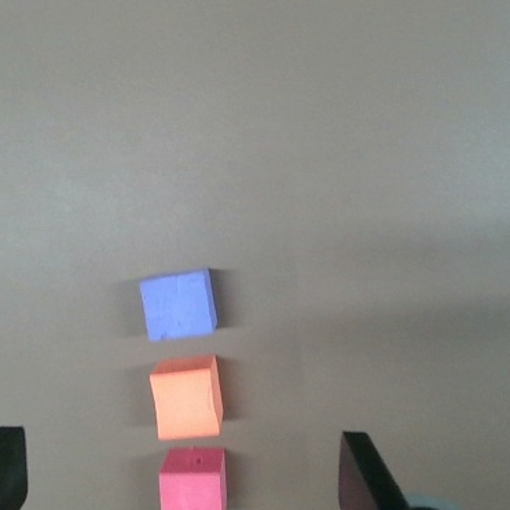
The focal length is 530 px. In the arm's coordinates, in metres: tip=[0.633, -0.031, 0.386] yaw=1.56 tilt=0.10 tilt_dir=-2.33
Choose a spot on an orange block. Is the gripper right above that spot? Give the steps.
Orange block: pixel (187, 392)
Going straight down, the gripper lands at: (235, 311)
Offset right in the picture ≈ -0.045 m
Offset up in the picture ≈ -0.070 m
Picture right, in the arm's axes = (cos(yaw), sin(yaw)) = (cos(1.56), sin(1.56)) = (0.011, 1.000)
Picture up, in the arm's axes = (-sin(yaw), cos(yaw)) = (-1.000, 0.011)
Move = offset right × picture right + offset up × picture up = -0.045 × (0.011, 1.000) + (-0.070) × (-1.000, 0.011) = (0.070, -0.046) m
Goal = tip + move = (0.633, -0.031) + (0.070, -0.046) = (0.703, -0.077) m
Length of the move = √(0.070² + (-0.046)²) = 0.084 m
Lined up (within 0.02 m)? 0.084 ≥ 0.02, so no
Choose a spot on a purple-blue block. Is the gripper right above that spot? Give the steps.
Purple-blue block: pixel (178, 301)
Going straight down, the gripper lands at: (235, 311)
Offset right in the picture ≈ -0.051 m
Offset up in the picture ≈ 0.016 m
Picture right, in the arm's axes = (cos(yaw), sin(yaw)) = (cos(1.56), sin(1.56)) = (0.011, 1.000)
Picture up, in the arm's axes = (-sin(yaw), cos(yaw)) = (-1.000, 0.011)
Move = offset right × picture right + offset up × picture up = -0.051 × (0.011, 1.000) + 0.016 × (-1.000, 0.011) = (-0.017, -0.051) m
Goal = tip + move = (0.633, -0.031) + (-0.017, -0.051) = (0.616, -0.082) m
Length of the move = √((-0.017)² + (-0.051)²) = 0.054 m
Lined up (within 0.02 m)? 0.054 ≥ 0.02, so no
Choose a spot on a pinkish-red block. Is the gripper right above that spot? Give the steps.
Pinkish-red block: pixel (193, 473)
Going straight down, the gripper lands at: (235, 311)
Offset right in the picture ≈ -0.042 m
Offset up in the picture ≈ -0.151 m
Picture right, in the arm's axes = (cos(yaw), sin(yaw)) = (cos(1.56), sin(1.56)) = (0.011, 1.000)
Picture up, in the arm's axes = (-sin(yaw), cos(yaw)) = (-1.000, 0.011)
Move = offset right × picture right + offset up × picture up = -0.042 × (0.011, 1.000) + (-0.151) × (-1.000, 0.011) = (0.151, -0.044) m
Goal = tip + move = (0.633, -0.031) + (0.151, -0.044) = (0.784, -0.075) m
Length of the move = √(0.151² + (-0.044)²) = 0.157 m
Lined up (within 0.02 m)? 0.157 ≥ 0.02, so no
